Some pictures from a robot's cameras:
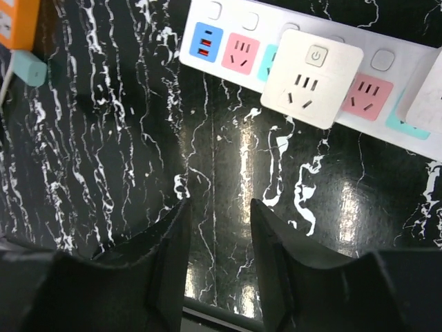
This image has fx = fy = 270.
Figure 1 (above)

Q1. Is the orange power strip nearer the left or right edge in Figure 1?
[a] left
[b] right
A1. [a]

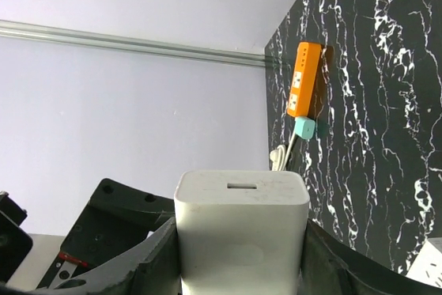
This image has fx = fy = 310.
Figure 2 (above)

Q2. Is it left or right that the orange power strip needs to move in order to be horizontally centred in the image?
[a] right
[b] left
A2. [b]

